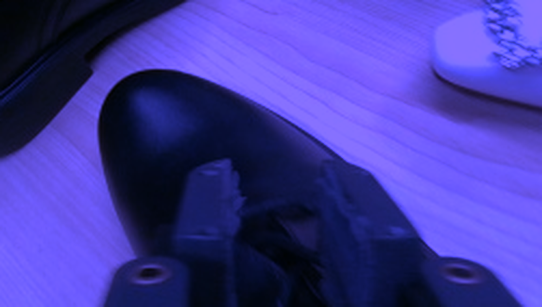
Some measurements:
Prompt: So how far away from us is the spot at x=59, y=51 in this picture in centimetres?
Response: Approx. 26.6 centimeters.

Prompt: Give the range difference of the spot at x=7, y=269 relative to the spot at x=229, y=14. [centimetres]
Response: Approx. -6.4 centimeters.

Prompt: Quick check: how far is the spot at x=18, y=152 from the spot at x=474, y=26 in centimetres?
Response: Approx. 25.6 centimeters.

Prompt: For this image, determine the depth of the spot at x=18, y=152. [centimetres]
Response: Approx. 27.3 centimeters.

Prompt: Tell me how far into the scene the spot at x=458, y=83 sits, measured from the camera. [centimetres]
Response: Approx. 22.6 centimeters.

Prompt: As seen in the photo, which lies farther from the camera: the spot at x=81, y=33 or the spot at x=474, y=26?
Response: The spot at x=81, y=33.

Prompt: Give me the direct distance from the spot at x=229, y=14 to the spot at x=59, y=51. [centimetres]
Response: Approx. 10.6 centimeters.

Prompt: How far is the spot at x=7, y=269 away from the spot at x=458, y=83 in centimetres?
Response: Approx. 24.4 centimeters.

